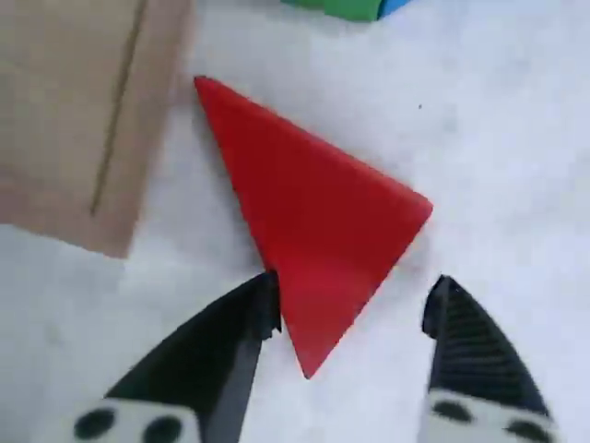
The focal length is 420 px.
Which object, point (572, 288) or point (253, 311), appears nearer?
point (253, 311)

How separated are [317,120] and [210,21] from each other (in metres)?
0.039

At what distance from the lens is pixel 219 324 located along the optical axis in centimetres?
10.4

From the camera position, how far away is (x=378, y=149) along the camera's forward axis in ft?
0.399

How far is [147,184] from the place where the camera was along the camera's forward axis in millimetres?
124

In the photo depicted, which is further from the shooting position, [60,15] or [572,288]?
[572,288]

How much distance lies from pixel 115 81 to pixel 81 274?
6.2 cm

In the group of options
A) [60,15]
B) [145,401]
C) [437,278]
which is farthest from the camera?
[437,278]

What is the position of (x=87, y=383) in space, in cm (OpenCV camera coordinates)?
(-7.1, 5.9, 14.7)

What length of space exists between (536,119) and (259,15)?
83 mm

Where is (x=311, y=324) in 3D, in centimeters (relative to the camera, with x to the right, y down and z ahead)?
(0.7, 3.5, 13.3)

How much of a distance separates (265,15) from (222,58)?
0.016 m

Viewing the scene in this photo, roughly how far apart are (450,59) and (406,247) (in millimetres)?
54

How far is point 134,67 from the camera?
4.44 inches

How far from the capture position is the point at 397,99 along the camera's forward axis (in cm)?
11.8

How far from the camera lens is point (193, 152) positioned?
0.411ft

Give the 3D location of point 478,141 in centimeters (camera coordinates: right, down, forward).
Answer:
(5.5, -2.1, 12.2)

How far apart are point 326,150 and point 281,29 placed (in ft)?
0.112

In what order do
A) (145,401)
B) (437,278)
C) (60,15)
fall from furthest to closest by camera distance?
(437,278), (60,15), (145,401)

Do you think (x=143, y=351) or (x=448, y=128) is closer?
(x=448, y=128)

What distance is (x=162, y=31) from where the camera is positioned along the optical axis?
11.1cm

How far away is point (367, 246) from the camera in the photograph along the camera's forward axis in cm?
12.3

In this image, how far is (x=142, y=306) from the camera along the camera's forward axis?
140 millimetres
